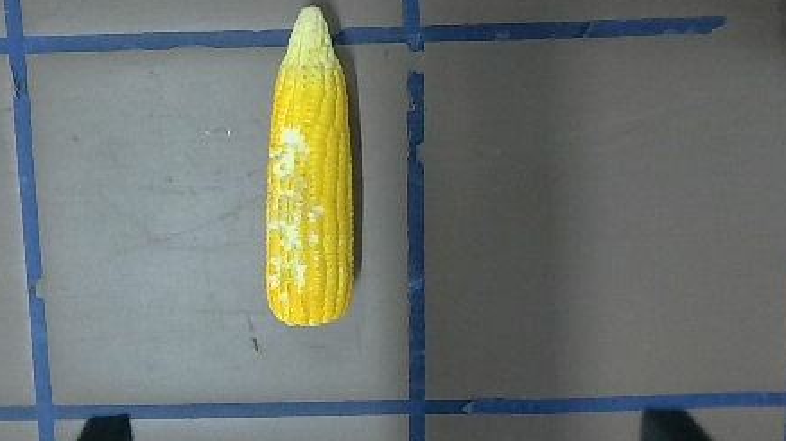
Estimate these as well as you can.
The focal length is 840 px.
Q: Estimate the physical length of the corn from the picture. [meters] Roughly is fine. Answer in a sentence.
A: That's around 0.18 metres.
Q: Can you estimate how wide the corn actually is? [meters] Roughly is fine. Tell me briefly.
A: Probably around 0.05 metres.
